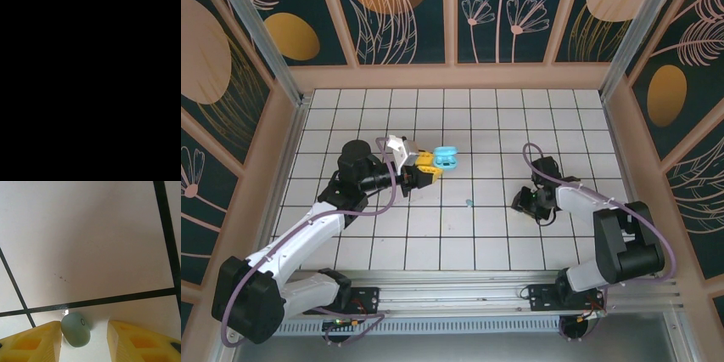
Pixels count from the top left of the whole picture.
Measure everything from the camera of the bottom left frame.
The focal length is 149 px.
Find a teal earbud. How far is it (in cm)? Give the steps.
Position in the image: (75, 329)
Endpoints: (70, 312), (82, 346)
Apparent span = sqrt((82 - 70)**2 + (346 - 312)**2) = 36 px
Physical span ~ 2.1 cm
Depth = focal length * physical span / apparent span = 149 * 2.1 / 36 = 8.7 cm
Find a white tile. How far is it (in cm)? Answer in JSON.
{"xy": [93, 237], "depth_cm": 7.6}
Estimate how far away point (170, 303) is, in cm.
7.4
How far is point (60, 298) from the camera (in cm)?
9.6
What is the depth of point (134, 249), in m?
0.071
